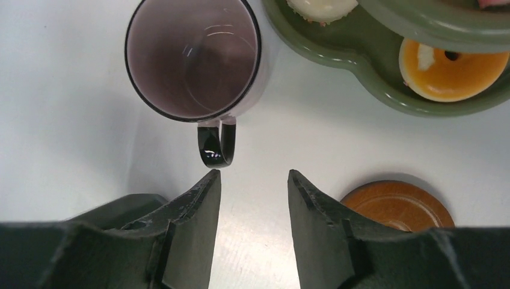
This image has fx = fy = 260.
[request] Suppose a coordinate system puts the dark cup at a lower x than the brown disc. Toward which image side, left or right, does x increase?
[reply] right
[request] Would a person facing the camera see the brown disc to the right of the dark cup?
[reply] no
